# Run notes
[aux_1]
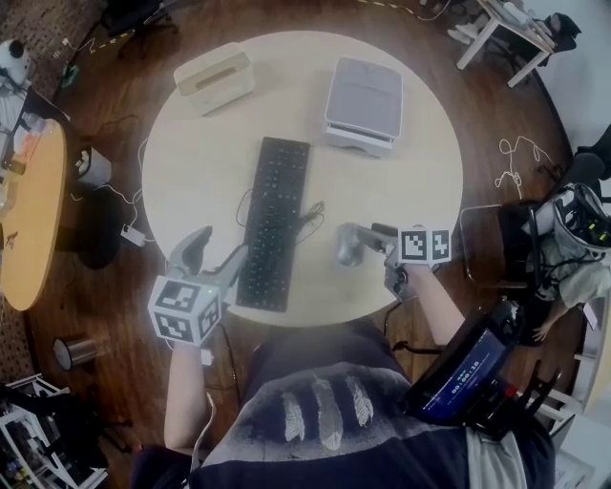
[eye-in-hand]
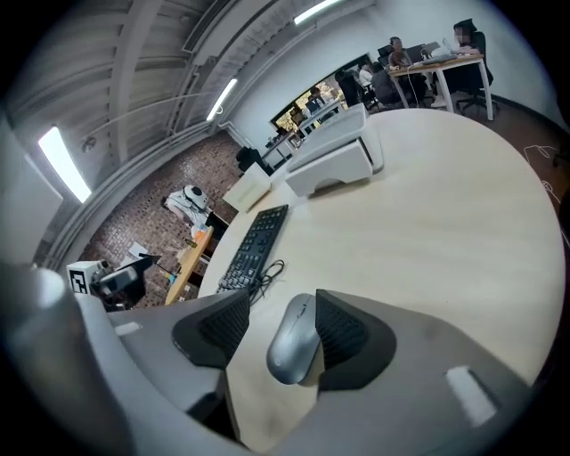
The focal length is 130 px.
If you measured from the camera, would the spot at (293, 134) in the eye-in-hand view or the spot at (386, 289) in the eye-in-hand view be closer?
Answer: Pretty sure it's the spot at (386, 289) in the eye-in-hand view.
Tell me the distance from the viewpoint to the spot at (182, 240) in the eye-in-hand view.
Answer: 227.5 centimeters from the camera.
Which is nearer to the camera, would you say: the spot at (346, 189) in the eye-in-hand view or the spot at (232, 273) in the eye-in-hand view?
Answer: The spot at (346, 189) in the eye-in-hand view is nearer.
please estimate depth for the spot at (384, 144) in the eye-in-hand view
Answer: Approximately 23.7 centimeters.
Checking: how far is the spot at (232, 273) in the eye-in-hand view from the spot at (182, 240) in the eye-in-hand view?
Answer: Just about 274.4 centimeters.
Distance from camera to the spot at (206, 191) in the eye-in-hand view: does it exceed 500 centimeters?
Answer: No.
